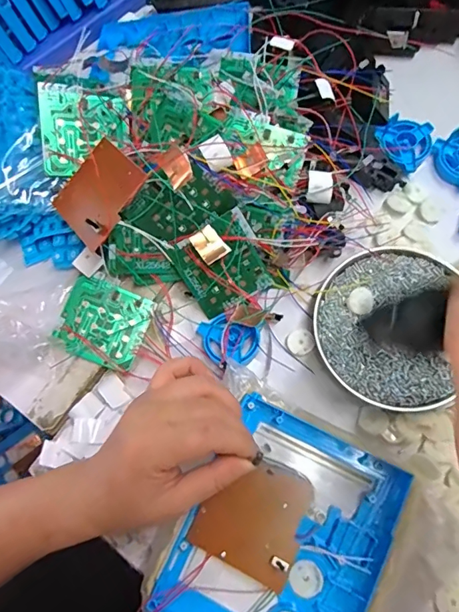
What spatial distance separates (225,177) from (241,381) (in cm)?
16.7

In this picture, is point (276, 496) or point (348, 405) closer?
point (276, 496)

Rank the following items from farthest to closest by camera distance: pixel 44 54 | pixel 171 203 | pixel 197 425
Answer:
pixel 44 54 → pixel 171 203 → pixel 197 425

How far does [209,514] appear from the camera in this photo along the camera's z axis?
0.329 m

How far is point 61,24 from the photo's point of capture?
484 millimetres

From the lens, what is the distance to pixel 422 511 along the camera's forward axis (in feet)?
1.117

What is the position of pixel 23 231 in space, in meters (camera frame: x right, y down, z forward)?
(-0.188, -0.068, 0.417)

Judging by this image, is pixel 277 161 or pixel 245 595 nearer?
pixel 245 595

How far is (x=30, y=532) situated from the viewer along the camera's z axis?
0.984ft

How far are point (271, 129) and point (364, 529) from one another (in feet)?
1.056

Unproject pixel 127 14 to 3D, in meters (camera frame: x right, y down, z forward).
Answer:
(-0.115, -0.327, 0.512)

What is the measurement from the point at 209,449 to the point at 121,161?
0.229m

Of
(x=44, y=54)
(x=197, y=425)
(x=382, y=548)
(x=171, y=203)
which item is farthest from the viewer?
(x=44, y=54)

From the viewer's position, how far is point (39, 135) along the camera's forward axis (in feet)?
1.266

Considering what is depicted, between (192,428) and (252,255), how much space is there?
0.167 metres

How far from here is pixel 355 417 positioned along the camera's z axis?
377 mm

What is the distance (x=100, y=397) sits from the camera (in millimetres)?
397

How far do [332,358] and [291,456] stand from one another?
8.7 centimetres

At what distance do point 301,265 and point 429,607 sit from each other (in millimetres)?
283

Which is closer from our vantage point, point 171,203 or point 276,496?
point 276,496

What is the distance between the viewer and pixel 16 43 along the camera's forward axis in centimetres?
46.4

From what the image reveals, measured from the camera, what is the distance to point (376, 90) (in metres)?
0.426

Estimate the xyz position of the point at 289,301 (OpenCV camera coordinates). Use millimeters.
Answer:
(54, -4, 411)
